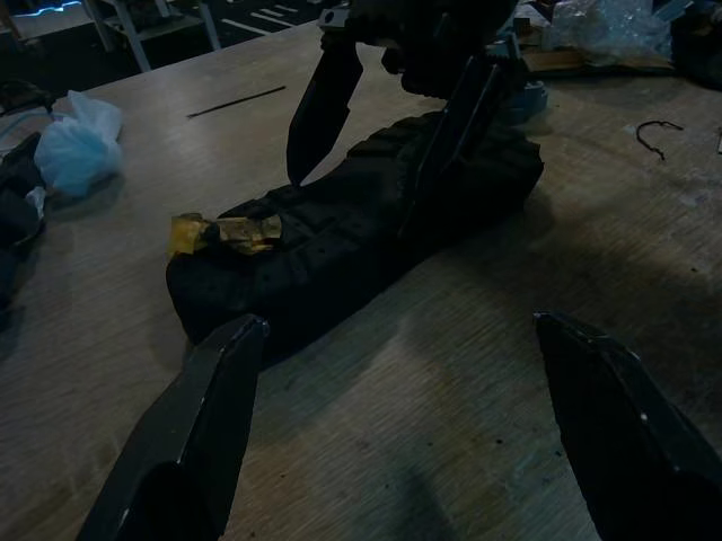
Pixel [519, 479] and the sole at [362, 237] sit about 4.3 in from each other.
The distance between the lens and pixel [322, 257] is 7.5 in.
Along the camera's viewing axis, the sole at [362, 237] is 7.8 in out.
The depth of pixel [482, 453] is 6.2 in.
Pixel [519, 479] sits 5.9 in from the camera.
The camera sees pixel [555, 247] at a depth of 9.1 in.
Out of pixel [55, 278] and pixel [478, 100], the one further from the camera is pixel [55, 278].
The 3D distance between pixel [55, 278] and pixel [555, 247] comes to 10.7 in.
